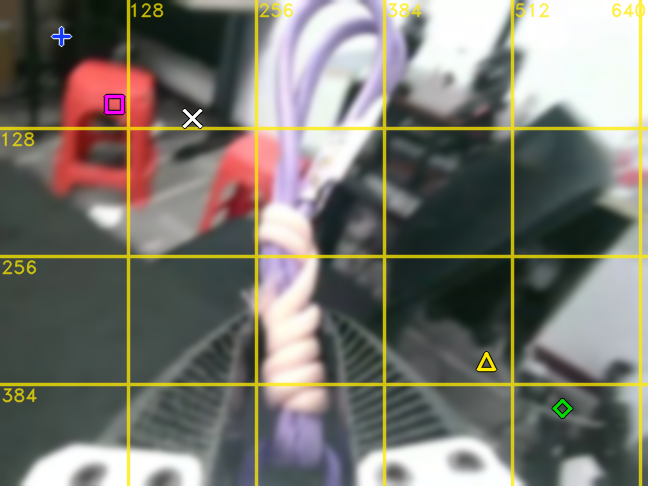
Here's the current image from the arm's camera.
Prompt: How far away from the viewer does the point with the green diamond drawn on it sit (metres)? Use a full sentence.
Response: The camera sees the point with the green diamond drawn on it at a depth of 1.61 m.

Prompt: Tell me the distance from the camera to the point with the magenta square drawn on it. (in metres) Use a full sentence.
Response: The z-distance from the camera to the point with the magenta square drawn on it is 1.57 m.

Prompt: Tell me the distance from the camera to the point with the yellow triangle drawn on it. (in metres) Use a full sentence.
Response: The point with the yellow triangle drawn on it has a depth from the camera of 1.75 m.

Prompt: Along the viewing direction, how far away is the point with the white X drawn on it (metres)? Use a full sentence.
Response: The point with the white X drawn on it is at a depth of 2.48 m.

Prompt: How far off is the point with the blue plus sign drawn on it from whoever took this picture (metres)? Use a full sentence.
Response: The range from the camera to the point with the blue plus sign drawn on it is 2.04 m.

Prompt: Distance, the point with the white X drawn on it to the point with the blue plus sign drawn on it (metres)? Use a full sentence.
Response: The distance separating the point with the white X drawn on it and the point with the blue plus sign drawn on it is roughly 0.69 m.

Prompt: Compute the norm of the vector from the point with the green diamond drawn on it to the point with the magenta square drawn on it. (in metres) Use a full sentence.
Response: The distance from the point with the green diamond drawn on it to the point with the magenta square drawn on it is 1.88 m.

